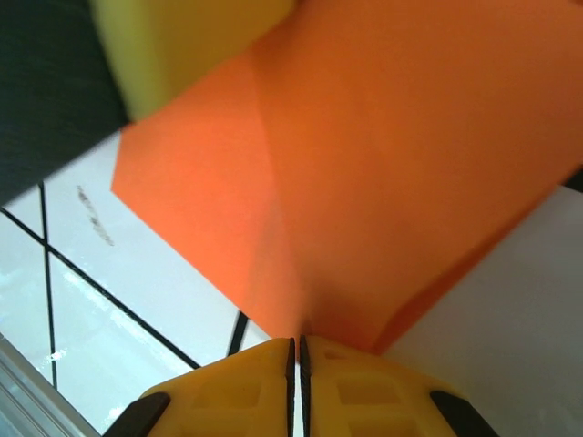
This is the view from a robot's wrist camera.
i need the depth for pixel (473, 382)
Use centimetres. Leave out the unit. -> 7.4
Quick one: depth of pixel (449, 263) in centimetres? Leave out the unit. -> 6.9
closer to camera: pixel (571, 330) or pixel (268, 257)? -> pixel (571, 330)
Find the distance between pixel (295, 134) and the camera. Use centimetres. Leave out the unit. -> 7.7
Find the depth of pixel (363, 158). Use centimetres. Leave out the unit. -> 7.1
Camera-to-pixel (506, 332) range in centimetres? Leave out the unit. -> 6.8
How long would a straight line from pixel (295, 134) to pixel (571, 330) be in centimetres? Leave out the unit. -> 6.3
